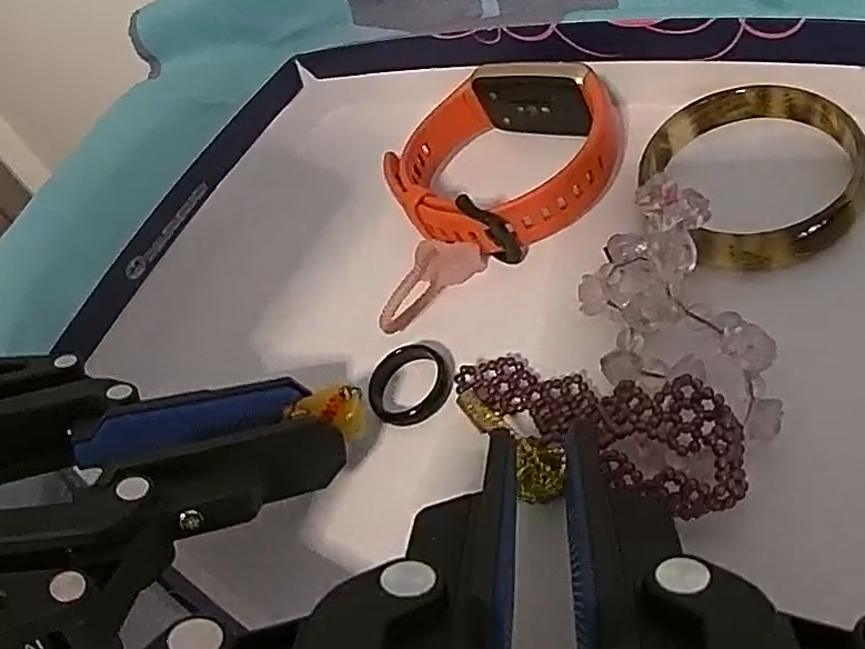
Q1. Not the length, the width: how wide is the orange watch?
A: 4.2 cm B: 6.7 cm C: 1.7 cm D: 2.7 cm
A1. B: 6.7 cm

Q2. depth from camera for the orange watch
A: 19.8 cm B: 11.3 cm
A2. A: 19.8 cm

